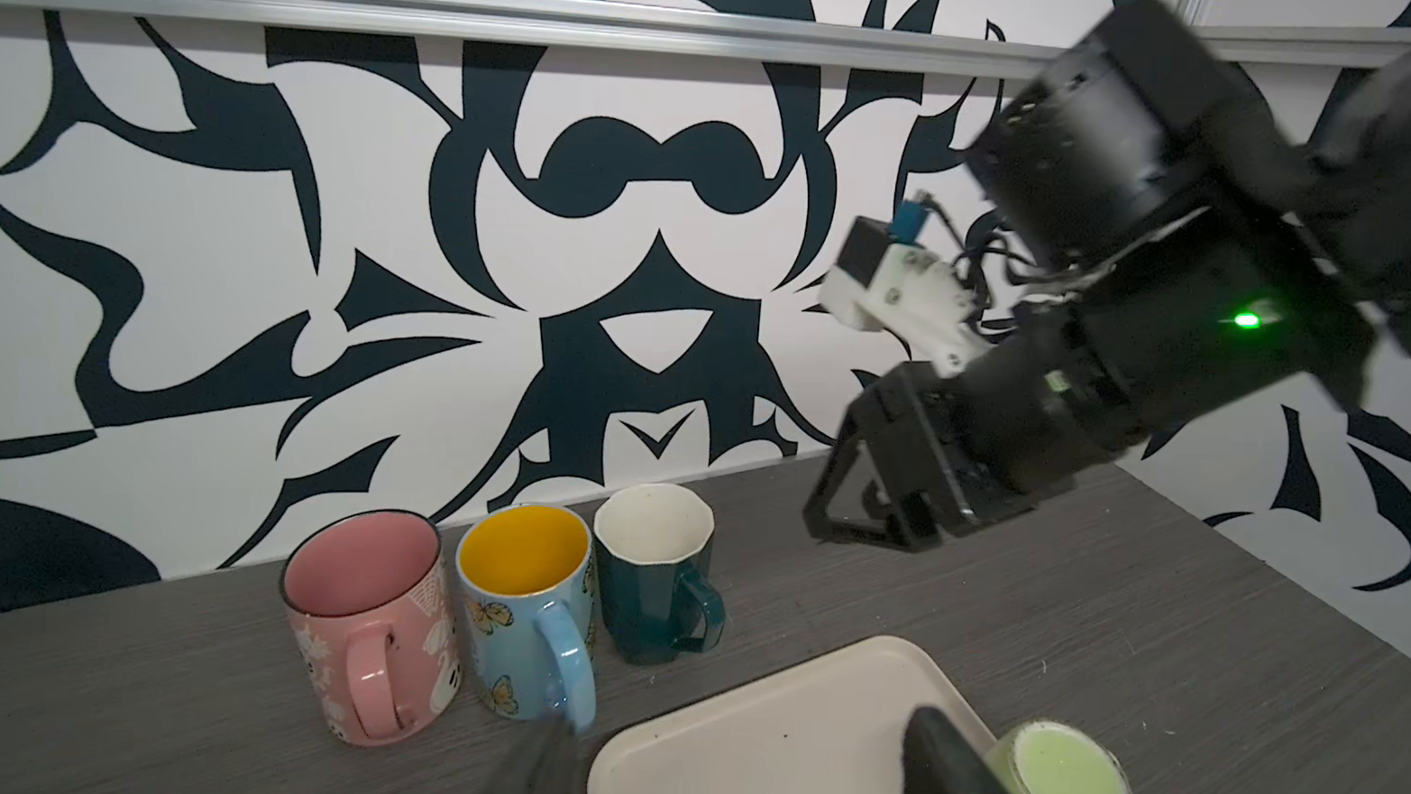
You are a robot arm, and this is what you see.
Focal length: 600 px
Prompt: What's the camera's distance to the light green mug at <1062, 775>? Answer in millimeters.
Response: About 310 millimeters.

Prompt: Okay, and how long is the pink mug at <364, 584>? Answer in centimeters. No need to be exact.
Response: About 14 centimeters.

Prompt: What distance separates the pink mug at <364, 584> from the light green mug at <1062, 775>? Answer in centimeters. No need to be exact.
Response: About 43 centimeters.

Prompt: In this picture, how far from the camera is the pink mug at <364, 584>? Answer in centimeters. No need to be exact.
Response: About 40 centimeters.

